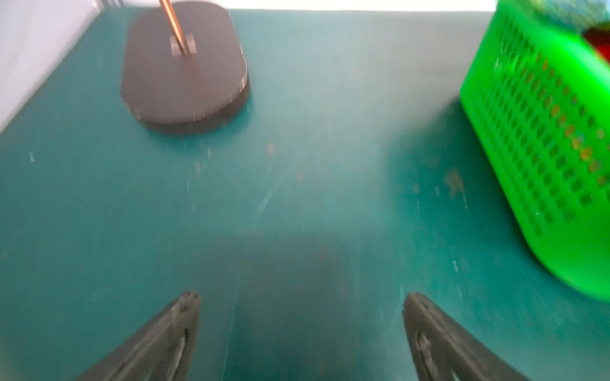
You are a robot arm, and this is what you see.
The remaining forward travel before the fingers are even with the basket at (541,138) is 69mm.
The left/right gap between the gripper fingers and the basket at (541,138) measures 150mm to the right.
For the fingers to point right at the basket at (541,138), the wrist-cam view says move up.
